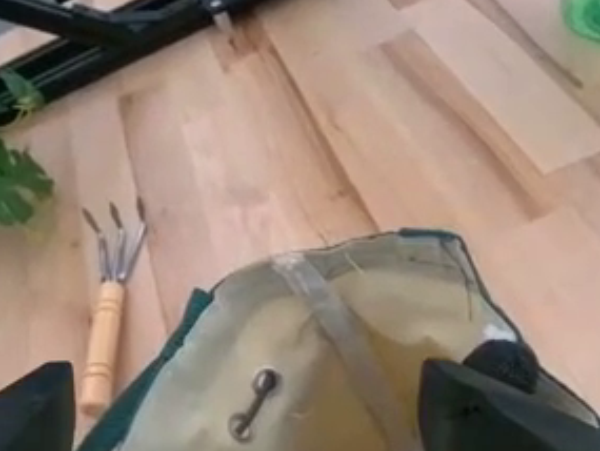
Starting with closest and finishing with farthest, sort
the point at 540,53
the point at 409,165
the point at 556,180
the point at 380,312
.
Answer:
the point at 380,312 → the point at 556,180 → the point at 409,165 → the point at 540,53

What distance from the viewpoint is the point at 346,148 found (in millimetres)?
462

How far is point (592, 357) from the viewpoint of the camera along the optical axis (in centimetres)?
32.9

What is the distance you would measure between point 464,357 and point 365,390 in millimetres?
31

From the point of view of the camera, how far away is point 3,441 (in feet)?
0.229

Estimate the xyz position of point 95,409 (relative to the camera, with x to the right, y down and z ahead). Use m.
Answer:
(-0.113, 0.102, 0.360)

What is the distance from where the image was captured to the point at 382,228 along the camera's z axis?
41.0cm

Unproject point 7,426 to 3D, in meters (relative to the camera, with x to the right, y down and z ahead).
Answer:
(-0.034, 0.023, 0.073)

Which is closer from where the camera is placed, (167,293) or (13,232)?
(167,293)

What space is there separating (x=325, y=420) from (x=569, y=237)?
0.720ft

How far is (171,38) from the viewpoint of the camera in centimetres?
60.9

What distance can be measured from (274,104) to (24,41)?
32.6 centimetres

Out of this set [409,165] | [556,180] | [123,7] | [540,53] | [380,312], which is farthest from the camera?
[123,7]

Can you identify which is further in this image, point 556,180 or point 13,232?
point 13,232

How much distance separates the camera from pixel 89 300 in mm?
433

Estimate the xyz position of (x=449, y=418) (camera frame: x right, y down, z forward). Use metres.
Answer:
(0.020, 0.027, 0.097)

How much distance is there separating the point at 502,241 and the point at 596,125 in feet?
0.310

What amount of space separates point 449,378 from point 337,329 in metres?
0.104

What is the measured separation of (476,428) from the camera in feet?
0.296

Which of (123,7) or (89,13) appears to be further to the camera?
(123,7)

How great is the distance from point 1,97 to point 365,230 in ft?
1.008

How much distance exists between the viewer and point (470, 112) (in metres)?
0.454

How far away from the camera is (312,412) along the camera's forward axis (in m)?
0.202
